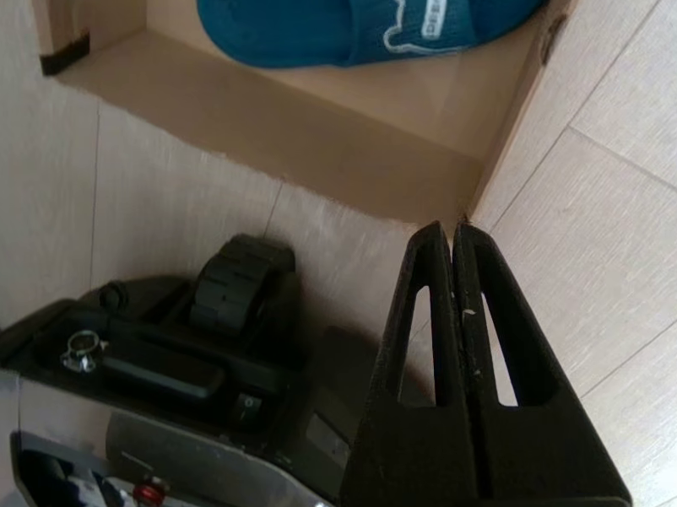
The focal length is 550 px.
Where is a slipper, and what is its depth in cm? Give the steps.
Pixel: (299, 8)
Opposite edges: (198, 10), (534, 10)
Apparent size = 534 − 198 = 336 px
True size ≈ 25.4 cm
Distance = focal length × true size / apparent size = 550 × 25.4 / 336 = 41.6 cm
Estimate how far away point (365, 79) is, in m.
0.448
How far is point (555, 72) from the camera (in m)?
0.414
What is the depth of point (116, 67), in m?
0.429
